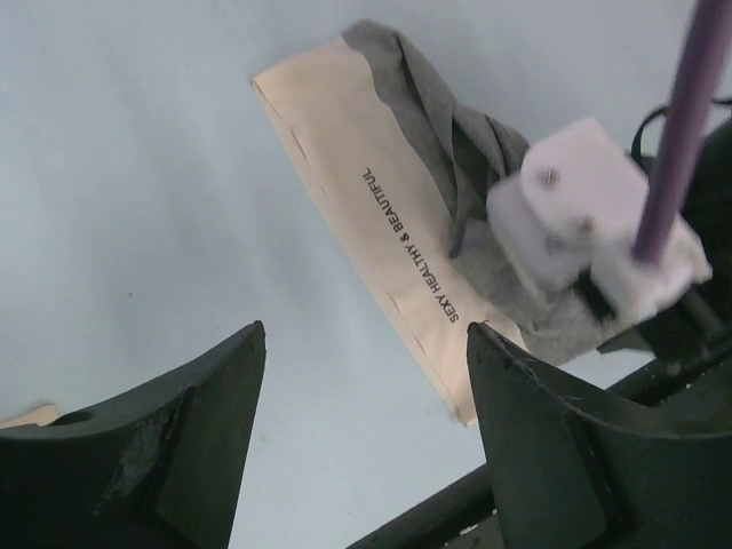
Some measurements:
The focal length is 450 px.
The camera is separated from the pale beige printed waistband at [383, 219] by 32.2 cm.
As far as I can tell, pixel [460, 392] is 33.3 cm from the camera.
In camera coordinates, pixel [562, 485] has a depth of 7.6 cm.
The pale beige printed waistband at [383, 219] lies at a distance from pixel [554, 227] of about 18.9 cm.
Of pixel [45, 62] and pixel [554, 227], the shallower in depth is pixel [554, 227].
